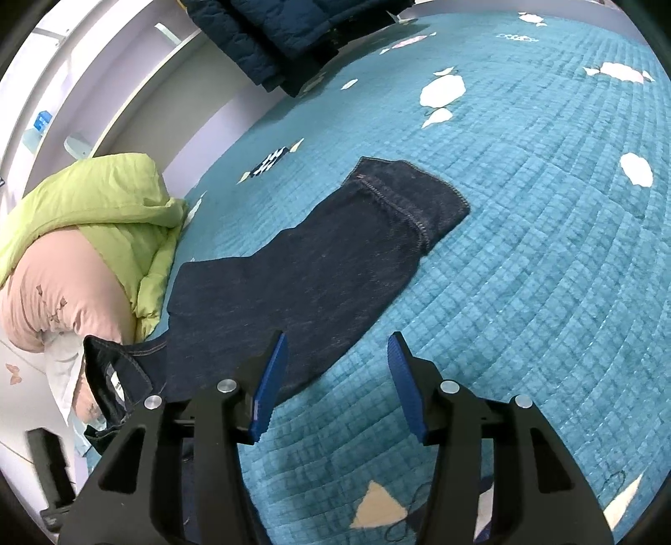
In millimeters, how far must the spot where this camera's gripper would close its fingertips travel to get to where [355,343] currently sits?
34

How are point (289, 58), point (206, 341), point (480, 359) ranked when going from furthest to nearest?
point (289, 58)
point (206, 341)
point (480, 359)

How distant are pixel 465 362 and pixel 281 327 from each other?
131 millimetres

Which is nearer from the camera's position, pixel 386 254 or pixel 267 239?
pixel 386 254

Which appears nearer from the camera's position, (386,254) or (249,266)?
(386,254)

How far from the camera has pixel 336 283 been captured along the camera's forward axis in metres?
0.189

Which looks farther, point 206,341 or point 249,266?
point 249,266

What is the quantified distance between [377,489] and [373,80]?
1.852 feet

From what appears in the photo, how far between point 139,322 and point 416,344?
0.523 metres

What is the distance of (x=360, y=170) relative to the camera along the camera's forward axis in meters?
0.238

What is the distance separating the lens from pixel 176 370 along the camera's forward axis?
0.663ft

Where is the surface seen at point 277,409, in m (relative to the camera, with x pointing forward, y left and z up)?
(0.164, 0.041, -0.097)

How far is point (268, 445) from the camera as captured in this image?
0.151 metres

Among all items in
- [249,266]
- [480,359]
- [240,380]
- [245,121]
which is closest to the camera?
[240,380]

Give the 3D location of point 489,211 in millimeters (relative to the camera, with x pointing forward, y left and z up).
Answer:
(145, -101, 41)

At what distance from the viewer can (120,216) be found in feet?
1.247

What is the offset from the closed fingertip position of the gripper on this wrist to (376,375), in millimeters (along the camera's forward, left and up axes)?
(9, -23, -22)

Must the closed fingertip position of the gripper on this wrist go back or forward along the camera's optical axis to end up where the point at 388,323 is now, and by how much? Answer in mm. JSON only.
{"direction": "forward", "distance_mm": 23}

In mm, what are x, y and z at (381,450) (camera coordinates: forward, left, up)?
(113, -25, -94)

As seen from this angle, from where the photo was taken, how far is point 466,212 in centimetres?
15.5

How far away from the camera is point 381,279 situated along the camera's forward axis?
16.8cm

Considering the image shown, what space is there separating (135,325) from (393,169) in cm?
53.4

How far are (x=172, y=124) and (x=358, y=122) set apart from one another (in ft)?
2.369

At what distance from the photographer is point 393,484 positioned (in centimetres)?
9.9

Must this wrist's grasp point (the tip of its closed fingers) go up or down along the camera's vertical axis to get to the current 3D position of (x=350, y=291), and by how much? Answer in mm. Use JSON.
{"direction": "up", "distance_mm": 25}

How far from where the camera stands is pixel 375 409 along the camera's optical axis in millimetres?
129

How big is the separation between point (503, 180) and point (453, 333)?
0.382 ft
